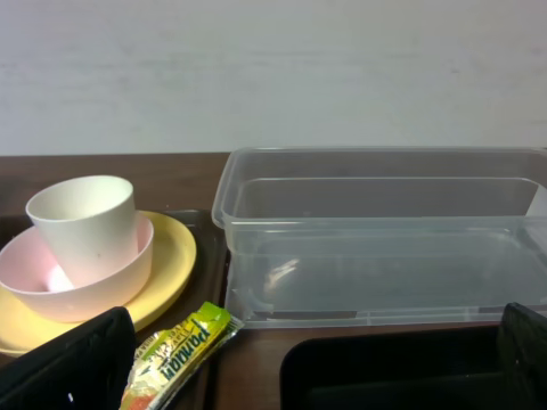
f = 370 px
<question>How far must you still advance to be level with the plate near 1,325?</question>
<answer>~14.7 centimeters</answer>
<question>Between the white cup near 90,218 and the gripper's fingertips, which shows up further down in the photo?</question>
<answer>the gripper's fingertips</answer>
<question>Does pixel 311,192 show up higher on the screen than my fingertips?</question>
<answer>yes</answer>
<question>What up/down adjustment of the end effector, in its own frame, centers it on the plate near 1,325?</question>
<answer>13.5 centimeters down</answer>
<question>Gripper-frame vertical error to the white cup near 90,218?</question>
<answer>5.5 centimeters down</answer>
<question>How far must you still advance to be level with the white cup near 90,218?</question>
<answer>~17.5 centimeters</answer>
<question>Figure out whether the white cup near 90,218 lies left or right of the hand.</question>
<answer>left</answer>
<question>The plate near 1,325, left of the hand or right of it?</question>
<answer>left</answer>
